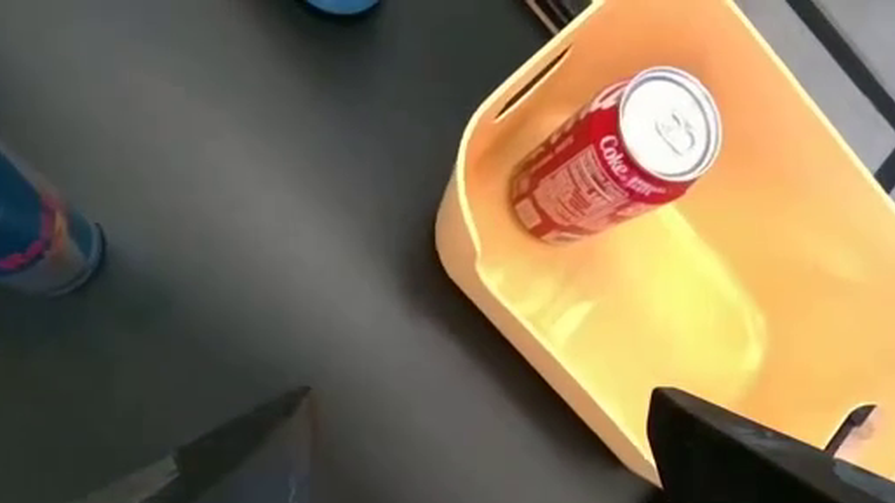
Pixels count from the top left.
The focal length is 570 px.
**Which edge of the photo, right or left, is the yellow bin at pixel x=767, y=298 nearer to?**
Right

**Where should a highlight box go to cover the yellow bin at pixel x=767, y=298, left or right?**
Right

